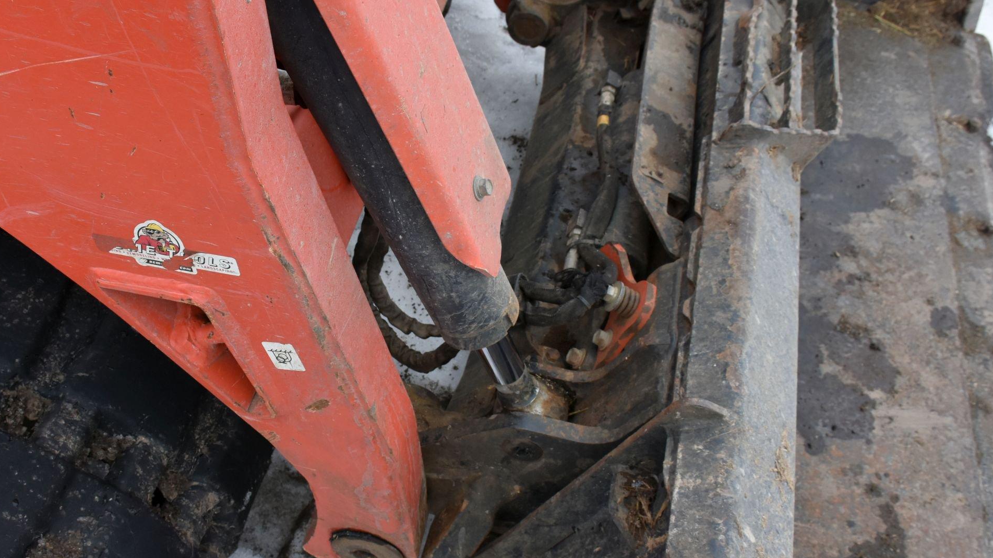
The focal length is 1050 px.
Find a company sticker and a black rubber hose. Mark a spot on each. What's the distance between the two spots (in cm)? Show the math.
Company sticker: at (171, 252), depth: about 96.3 cm
Black rubber hose: at (387, 331), depth: about 154.8 cm
Offset across the image: about 20.6 cm
Depth offset = 154.8 - 96.3 = 58.5 cm
Distance = sqrt(offset across the image^2 + depth offset^2) = sqrt(20.6^2 + 58.5^2) = 62.0 cm
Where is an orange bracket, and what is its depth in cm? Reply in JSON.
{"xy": [631, 318], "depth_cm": 134.1}
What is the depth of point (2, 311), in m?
1.282
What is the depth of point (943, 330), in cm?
171.0
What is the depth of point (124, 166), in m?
0.893
